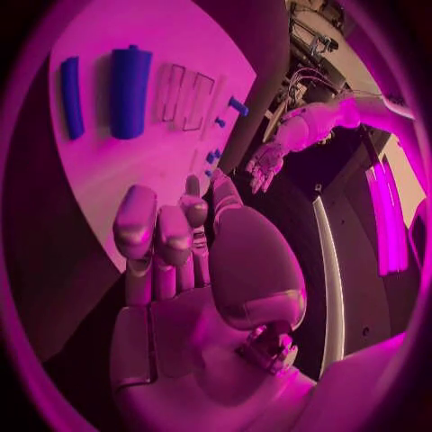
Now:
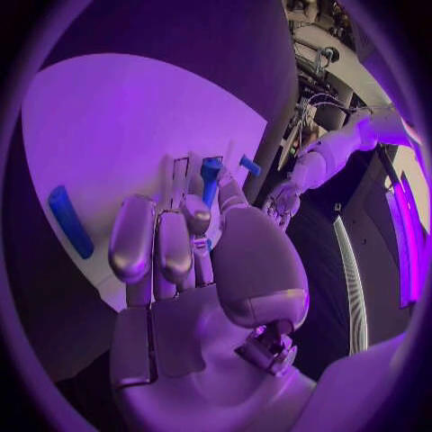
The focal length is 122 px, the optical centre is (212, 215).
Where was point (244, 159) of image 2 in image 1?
[233, 100]
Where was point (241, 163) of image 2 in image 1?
[230, 103]
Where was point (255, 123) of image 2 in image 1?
[246, 71]
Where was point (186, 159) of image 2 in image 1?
[183, 69]
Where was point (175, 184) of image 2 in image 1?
[170, 89]
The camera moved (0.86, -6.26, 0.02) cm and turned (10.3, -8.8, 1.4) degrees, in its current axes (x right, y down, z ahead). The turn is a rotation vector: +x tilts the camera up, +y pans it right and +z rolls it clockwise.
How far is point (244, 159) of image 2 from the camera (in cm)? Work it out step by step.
In image 1: (233, 100)
Lens distortion: too large to triangulate
Estimated depth ≈ 22.5 cm
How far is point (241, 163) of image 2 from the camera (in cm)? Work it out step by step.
In image 1: (230, 103)
Lens distortion: too large to triangulate
Estimated depth ≈ 23.0 cm
